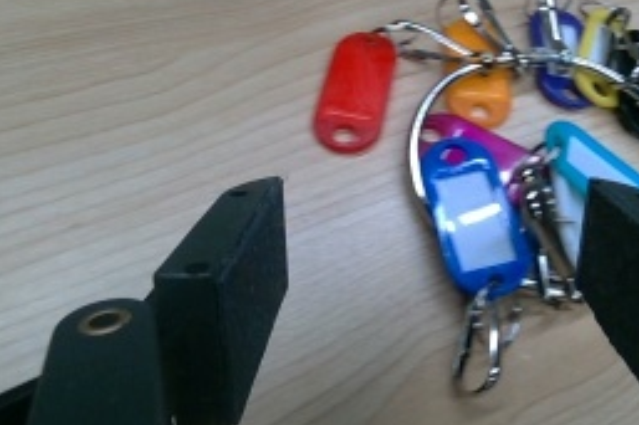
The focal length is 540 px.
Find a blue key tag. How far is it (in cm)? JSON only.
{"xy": [486, 254], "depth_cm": 13.9}
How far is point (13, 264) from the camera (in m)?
0.137
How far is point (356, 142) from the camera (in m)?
0.164
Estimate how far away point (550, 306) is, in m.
0.143
